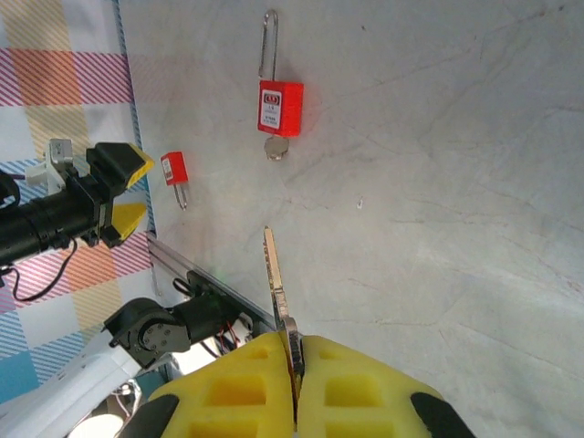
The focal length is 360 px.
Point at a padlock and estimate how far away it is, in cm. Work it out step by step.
Location: (173, 161)
Edges: (170, 152), (184, 209)
Apparent size = √((184 - 170)² + (209 - 152)²) = 59 px
Real size ≈ 9.2 cm
Depth = focal length · real size / apparent size = 360 · 9.2 / 59 = 56.1 cm
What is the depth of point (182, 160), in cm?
53.1
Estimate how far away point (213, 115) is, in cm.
43.6
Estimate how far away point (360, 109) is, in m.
0.268
